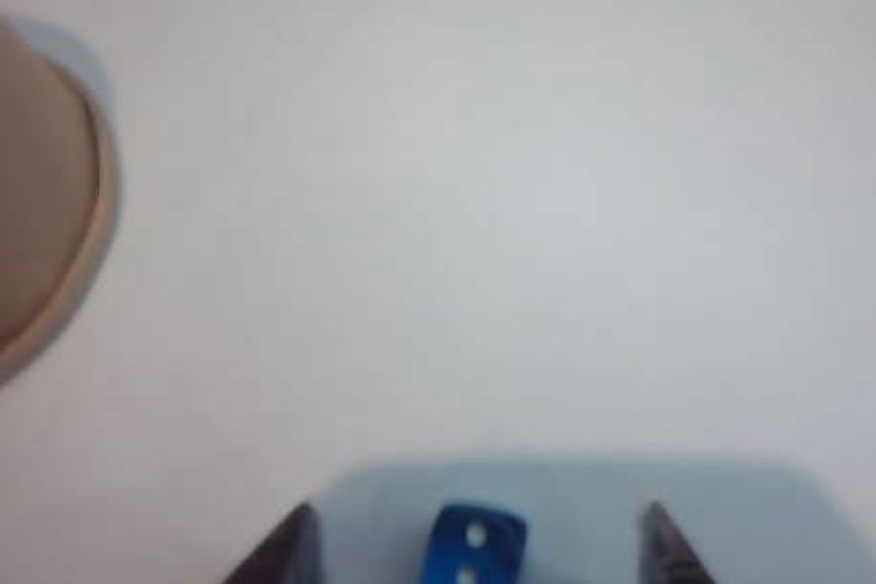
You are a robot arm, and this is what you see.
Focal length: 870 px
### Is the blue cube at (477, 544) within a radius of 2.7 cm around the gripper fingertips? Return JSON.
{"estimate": true}

